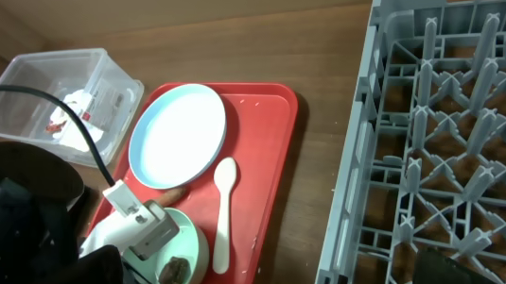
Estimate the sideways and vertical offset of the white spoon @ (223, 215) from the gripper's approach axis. Left by 6 cm, down by 18 cm
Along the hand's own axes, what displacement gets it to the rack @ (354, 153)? Right by 8 cm, down by 5 cm, forward by 19 cm
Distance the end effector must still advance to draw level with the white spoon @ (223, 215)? 27 cm
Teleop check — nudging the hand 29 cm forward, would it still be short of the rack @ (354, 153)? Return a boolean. False
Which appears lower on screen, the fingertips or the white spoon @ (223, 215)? The fingertips
